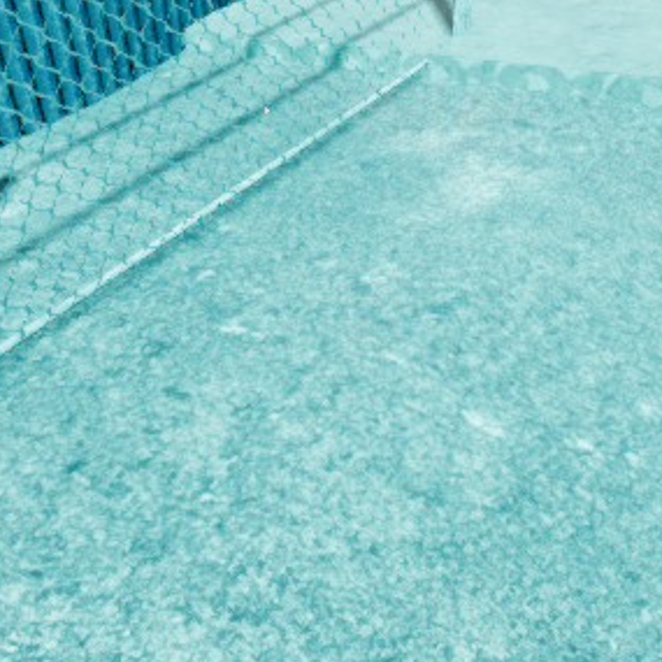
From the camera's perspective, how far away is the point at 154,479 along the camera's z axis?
2.21m

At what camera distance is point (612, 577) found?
2.24 meters

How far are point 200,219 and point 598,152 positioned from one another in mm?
2083

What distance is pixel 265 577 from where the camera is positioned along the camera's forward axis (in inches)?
76.7

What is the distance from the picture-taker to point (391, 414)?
8.12ft

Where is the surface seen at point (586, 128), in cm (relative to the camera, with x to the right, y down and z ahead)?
(133, -106, 431)

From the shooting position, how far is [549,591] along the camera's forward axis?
2.15 metres

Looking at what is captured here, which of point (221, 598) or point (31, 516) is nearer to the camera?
point (221, 598)

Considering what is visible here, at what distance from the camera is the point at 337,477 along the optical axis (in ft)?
7.36

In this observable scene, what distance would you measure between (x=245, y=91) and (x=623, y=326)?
3.08 m

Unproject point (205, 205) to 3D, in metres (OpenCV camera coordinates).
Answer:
(-0.59, -0.56, 3.41)

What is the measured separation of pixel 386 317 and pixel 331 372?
40 cm

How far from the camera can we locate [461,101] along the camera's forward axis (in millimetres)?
4749

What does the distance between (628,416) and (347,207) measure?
1603 mm

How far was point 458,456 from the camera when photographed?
7.95 feet

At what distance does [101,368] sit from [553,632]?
5.68 ft

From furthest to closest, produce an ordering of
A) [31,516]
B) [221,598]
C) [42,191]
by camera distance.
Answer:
[42,191] > [31,516] > [221,598]

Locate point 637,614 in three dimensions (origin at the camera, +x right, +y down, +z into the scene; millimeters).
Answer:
(861, 819, 2177)

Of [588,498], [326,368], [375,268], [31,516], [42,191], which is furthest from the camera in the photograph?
[42,191]

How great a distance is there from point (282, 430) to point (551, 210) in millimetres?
1866

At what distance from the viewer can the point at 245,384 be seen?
258cm

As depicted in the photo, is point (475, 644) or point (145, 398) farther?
point (145, 398)

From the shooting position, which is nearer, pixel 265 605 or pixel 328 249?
pixel 265 605
